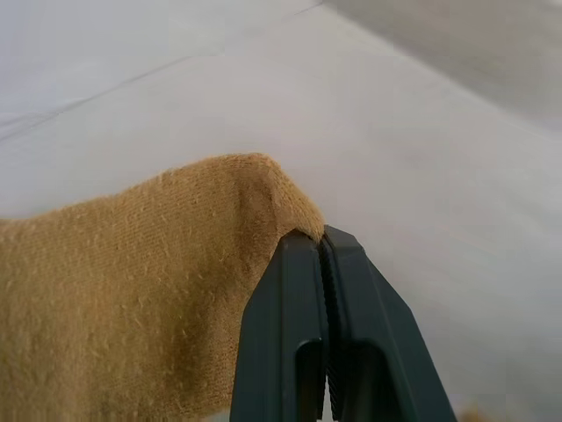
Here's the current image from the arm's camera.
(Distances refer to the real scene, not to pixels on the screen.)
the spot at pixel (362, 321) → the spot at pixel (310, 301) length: 1.0 cm.
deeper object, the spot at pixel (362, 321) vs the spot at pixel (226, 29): The spot at pixel (226, 29).
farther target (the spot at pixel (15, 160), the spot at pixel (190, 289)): The spot at pixel (15, 160).
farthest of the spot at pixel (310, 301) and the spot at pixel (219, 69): The spot at pixel (219, 69).
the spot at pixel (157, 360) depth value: 8.4 cm.
